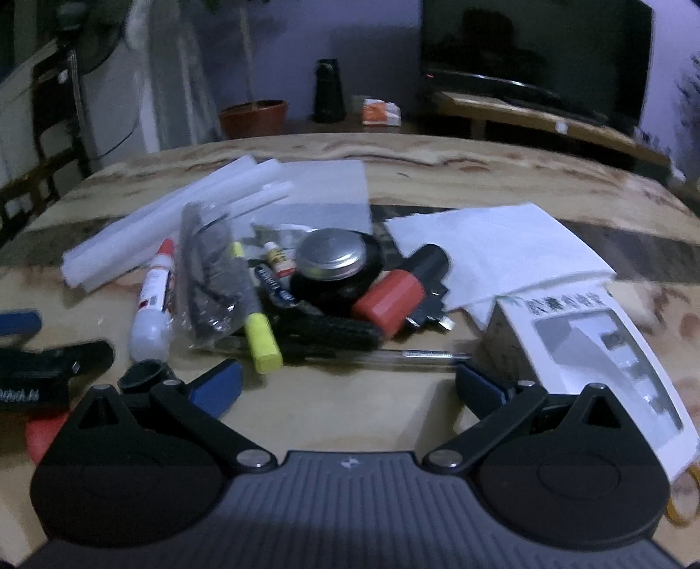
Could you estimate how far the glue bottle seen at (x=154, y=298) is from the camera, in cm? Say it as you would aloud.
seventeen centimetres
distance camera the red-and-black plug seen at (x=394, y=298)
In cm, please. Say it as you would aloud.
seventeen centimetres
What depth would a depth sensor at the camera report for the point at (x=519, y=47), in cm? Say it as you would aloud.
eighty-four centimetres
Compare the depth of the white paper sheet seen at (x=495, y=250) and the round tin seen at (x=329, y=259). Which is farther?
the white paper sheet
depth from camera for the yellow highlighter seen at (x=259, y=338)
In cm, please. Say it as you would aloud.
fifteen centimetres
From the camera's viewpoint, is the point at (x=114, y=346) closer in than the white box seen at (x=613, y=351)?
no
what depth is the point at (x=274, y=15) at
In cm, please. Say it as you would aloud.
one hundred three centimetres
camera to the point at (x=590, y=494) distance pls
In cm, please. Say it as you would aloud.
four centimetres
